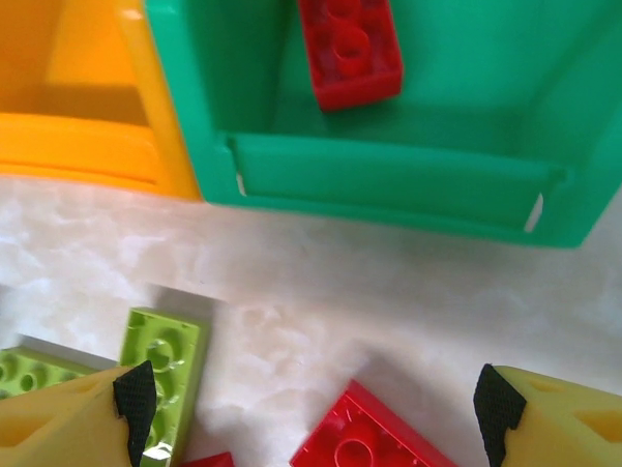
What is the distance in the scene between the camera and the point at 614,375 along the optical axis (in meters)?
0.138

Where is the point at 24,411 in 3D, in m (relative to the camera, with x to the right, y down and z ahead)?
(-0.050, 0.031, 0.070)

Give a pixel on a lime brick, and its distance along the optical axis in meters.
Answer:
[167, 369], 0.161 meters

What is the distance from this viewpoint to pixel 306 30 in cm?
14.8

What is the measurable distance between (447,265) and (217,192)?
0.289 ft

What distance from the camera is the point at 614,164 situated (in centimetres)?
10.1

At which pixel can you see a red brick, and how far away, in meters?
(366, 451), 0.134 meters

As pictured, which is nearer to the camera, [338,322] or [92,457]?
[92,457]

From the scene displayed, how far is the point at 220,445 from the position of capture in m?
0.164

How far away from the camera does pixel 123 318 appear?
17.9cm

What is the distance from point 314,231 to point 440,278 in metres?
0.052

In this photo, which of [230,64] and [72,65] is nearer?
[230,64]

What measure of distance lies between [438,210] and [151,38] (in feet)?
0.304

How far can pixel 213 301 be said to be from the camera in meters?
0.171

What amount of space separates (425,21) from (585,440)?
15.6 centimetres

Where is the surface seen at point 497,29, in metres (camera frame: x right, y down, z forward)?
(0.073, -0.080, 0.157)

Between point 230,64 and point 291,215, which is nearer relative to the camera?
point 230,64

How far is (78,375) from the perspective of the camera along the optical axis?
6.67 inches

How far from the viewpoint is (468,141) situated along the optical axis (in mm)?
155
